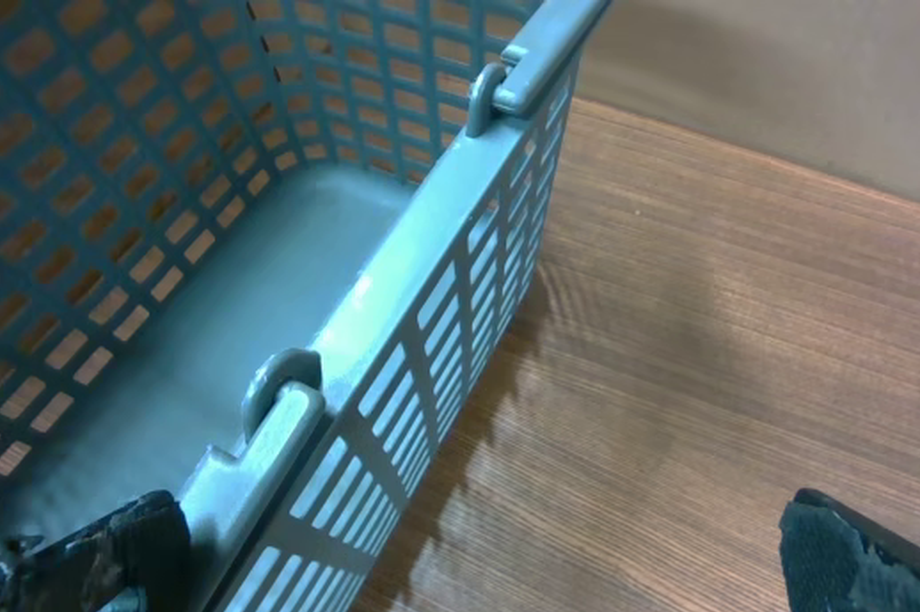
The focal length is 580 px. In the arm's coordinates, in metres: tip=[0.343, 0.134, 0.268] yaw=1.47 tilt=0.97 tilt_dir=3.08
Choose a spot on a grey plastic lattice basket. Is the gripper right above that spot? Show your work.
Grey plastic lattice basket: pixel (164, 135)
Spot straight below the gripper: (515, 609)
Error right in the image: about -0.220 m
Error up in the image: about 0.267 m
Image right, in the arm's axes = (cos(yaw), sin(yaw)) = (cos(1.47), sin(1.47)) = (0.101, 0.995)
Image up, in the arm's axes = (-sin(yaw), cos(yaw)) = (-0.995, 0.101)
Move = error right * image right + error up * image up = -0.220 * (0.101, 0.995) + 0.267 * (-0.995, 0.101) = (-0.288, -0.192) m
Goal = tip + move = (0.343, 0.134) + (-0.288, -0.192) = (0.055, -0.058) m
Distance to move = sqrt((-0.288)^2 + (-0.192)^2) = 0.346 m
Lined up (within 0.02 m)? 0.346 >= 0.02, so no
